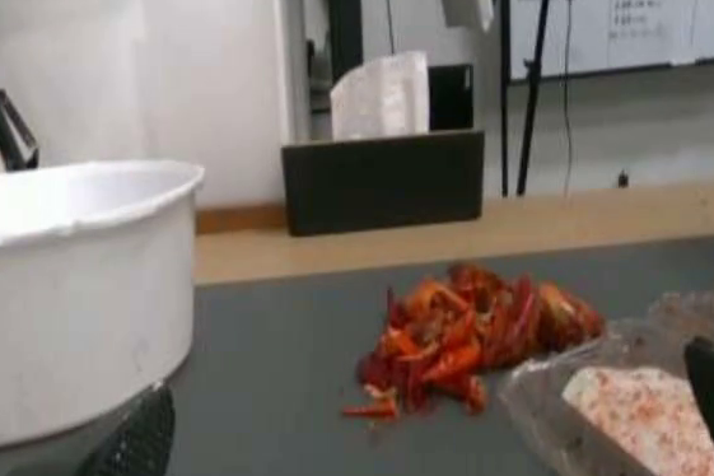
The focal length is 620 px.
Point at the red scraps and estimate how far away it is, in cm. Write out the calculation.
Pixel: (470, 332)
Edges: (375, 345), (602, 326)
Size in pixels = sqrt((602 - 375)**2 + (345 - 326)**2) = 228 px
Physical size ~ 13.3 cm
Distance from the camera = focal length * physical size / size in pixels = 620 * 13.3 / 228 = 36.2 cm
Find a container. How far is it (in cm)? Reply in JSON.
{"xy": [679, 435], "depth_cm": 23.4}
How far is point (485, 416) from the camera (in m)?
0.303
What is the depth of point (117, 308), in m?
0.333
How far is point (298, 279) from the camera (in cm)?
54.1
